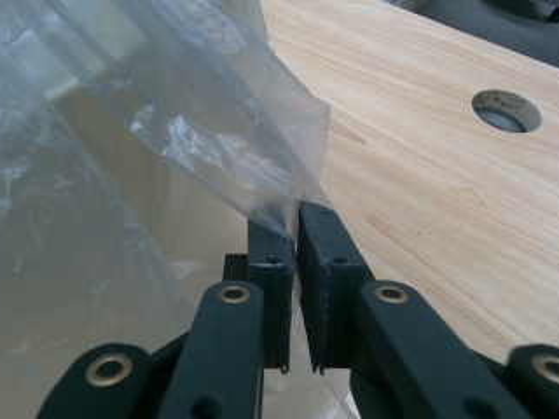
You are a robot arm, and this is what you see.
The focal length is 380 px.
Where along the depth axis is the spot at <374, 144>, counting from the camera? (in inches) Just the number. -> 10.5
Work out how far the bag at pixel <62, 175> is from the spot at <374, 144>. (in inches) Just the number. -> 7.9
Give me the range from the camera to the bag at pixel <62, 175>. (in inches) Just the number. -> 5.3
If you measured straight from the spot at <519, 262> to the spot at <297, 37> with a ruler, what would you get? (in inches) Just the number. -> 9.8
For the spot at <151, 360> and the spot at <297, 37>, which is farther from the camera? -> spot at <297, 37>
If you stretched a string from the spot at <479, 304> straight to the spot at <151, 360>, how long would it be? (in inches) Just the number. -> 7.7
